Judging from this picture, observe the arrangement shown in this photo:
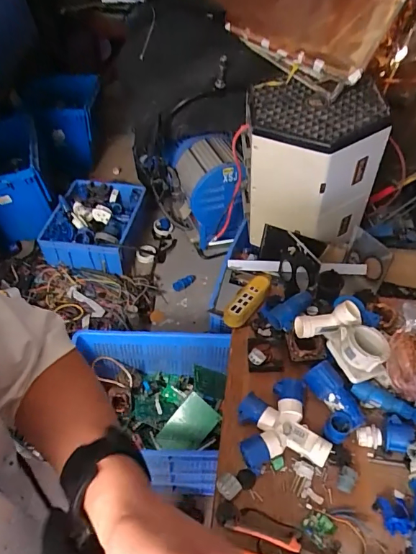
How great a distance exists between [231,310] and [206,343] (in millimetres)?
453

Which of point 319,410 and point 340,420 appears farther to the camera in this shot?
point 319,410

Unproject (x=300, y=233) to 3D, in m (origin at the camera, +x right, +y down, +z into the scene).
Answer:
(0.356, -0.168, 1.565)

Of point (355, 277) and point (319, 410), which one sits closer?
point (319, 410)

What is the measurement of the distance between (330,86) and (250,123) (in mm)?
289

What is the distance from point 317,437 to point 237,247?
127.4cm

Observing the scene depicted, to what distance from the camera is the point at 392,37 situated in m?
1.628

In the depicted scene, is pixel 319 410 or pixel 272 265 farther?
pixel 272 265

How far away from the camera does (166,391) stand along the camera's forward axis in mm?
1508

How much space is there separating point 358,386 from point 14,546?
73.8cm

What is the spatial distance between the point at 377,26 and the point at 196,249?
1.245m

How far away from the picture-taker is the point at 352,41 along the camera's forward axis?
1.348 metres

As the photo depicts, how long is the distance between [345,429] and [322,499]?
5.43 inches

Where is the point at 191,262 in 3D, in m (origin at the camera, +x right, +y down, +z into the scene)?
(-0.092, -0.081, 2.220)

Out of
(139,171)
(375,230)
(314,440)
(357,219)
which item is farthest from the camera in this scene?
(139,171)

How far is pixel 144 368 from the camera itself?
60.64 inches

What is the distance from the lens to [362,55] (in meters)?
1.361

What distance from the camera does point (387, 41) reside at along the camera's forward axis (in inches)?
64.36

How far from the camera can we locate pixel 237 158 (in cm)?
178.4

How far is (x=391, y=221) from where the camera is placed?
71.33 inches

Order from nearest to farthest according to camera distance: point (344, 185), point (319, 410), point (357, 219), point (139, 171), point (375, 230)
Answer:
point (319, 410) → point (344, 185) → point (357, 219) → point (375, 230) → point (139, 171)

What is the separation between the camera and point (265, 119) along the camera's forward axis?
53.35 inches

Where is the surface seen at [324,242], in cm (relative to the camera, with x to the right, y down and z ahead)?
(45.2, -13.3, 157.9)
